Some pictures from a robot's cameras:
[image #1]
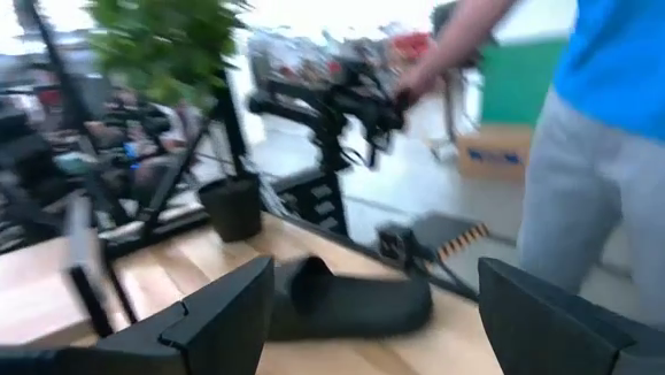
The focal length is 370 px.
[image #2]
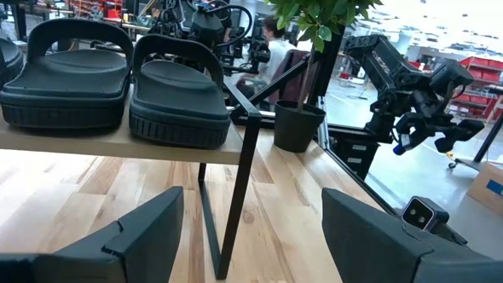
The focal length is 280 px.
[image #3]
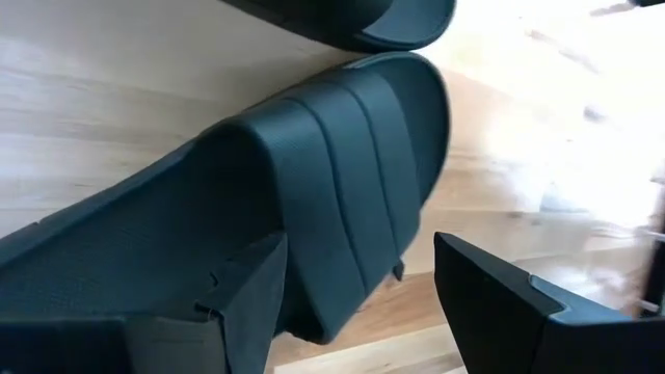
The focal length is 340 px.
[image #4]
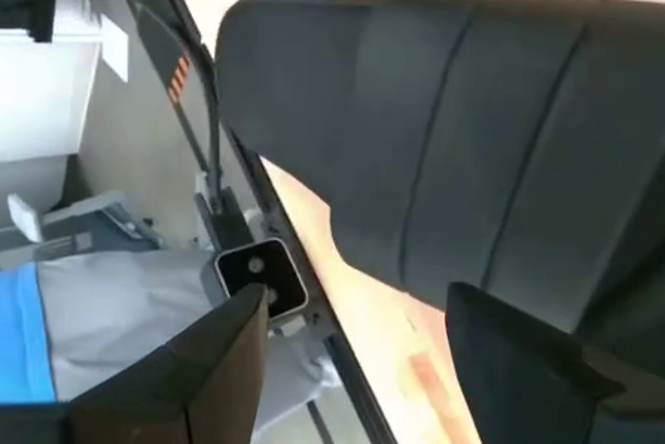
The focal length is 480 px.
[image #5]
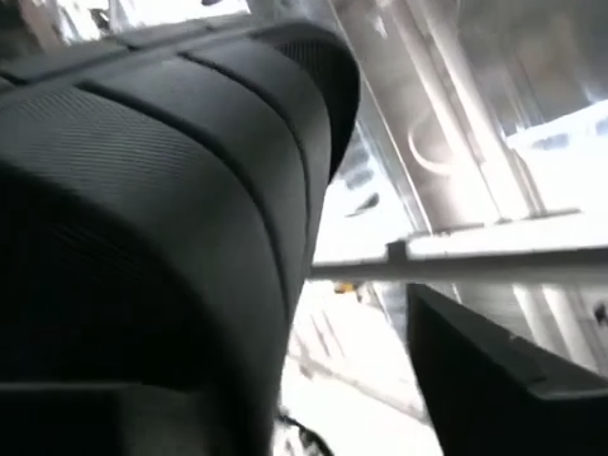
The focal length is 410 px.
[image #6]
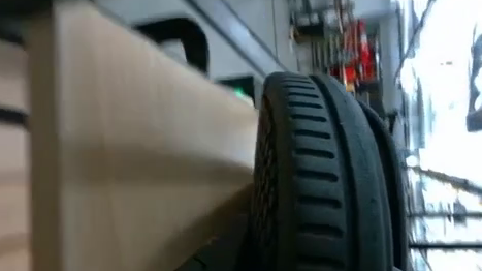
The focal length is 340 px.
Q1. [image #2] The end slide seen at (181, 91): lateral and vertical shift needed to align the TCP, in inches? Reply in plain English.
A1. 2 inches to the left and 1 inch up in the gripper frame.

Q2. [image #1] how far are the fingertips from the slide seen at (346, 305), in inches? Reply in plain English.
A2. I'd put it at 12 inches.

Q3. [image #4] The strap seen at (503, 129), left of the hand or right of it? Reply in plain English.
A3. Pretty sure it's right.

